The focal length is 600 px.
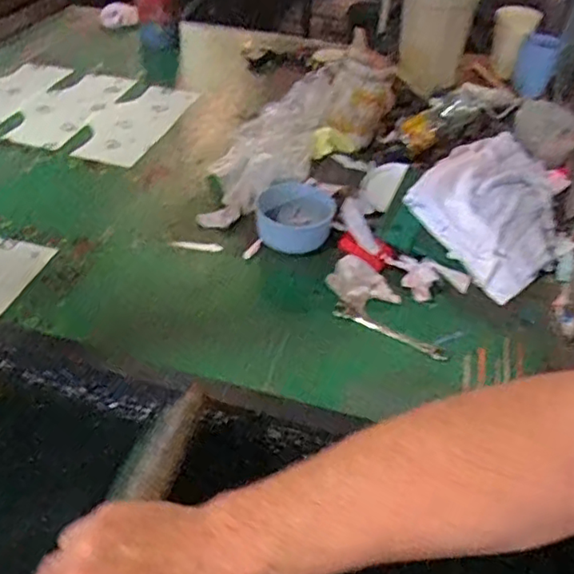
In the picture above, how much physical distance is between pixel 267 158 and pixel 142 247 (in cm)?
22.9

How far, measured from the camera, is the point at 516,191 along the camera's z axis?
2.798 ft

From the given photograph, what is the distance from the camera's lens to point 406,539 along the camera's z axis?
0.36m

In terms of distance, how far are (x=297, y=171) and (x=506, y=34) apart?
65.9 cm

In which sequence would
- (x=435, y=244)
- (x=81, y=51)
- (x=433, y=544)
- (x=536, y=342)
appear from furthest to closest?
1. (x=81, y=51)
2. (x=435, y=244)
3. (x=536, y=342)
4. (x=433, y=544)

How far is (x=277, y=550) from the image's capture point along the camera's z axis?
362 mm

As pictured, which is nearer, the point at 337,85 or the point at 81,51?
the point at 337,85

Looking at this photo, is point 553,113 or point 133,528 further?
point 553,113

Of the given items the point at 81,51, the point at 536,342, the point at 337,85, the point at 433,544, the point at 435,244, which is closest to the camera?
the point at 433,544

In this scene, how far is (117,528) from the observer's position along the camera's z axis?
15.17 inches

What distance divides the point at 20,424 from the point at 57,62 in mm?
909

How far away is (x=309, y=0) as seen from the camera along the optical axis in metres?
2.14

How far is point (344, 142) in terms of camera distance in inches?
40.02

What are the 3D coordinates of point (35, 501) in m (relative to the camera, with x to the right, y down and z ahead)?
(-0.228, 0.195, 0.541)

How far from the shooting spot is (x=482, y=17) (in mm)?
1234

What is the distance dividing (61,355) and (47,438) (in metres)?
0.10

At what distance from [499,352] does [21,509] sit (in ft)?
1.77

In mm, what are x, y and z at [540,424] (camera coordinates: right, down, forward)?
(144, 78, 339)

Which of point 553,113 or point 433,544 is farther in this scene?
point 553,113

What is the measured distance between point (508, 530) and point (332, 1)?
6.916 ft

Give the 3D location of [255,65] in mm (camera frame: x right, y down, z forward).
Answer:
(-70, -492, 1328)

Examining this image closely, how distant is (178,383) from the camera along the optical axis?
590 mm

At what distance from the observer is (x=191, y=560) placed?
14.40 inches
